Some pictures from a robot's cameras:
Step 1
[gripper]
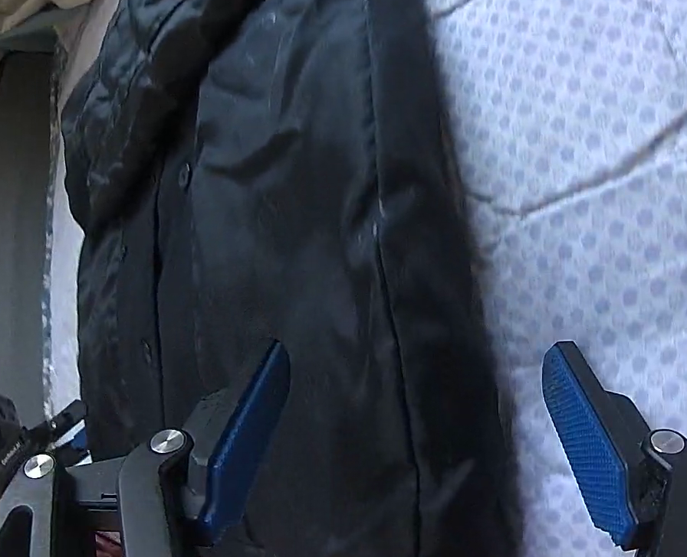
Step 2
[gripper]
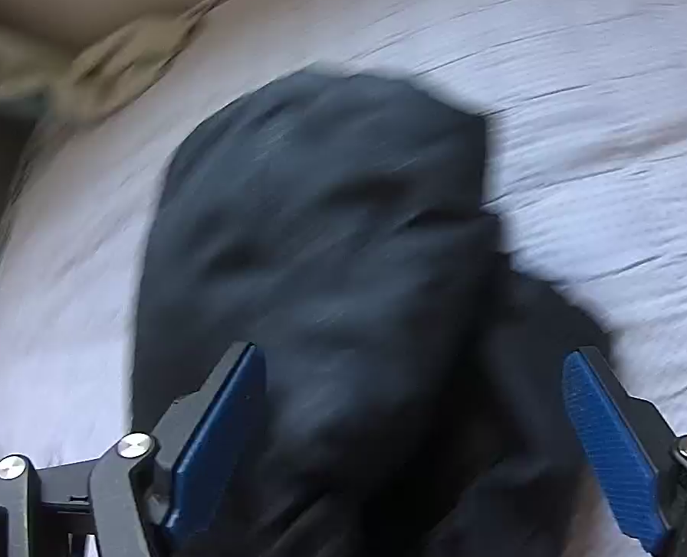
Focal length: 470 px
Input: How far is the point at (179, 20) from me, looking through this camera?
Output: Approx. 77.5 cm
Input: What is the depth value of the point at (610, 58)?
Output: Approx. 26.4 cm
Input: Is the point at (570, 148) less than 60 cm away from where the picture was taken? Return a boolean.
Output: True
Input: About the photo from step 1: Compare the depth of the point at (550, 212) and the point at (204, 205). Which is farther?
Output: The point at (204, 205)
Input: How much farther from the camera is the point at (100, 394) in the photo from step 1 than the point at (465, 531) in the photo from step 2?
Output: 27.0 cm
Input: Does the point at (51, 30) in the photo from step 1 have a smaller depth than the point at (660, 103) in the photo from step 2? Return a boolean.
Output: False
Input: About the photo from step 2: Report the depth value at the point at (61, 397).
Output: Approx. 47.2 cm
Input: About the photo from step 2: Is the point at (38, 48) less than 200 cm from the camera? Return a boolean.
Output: True
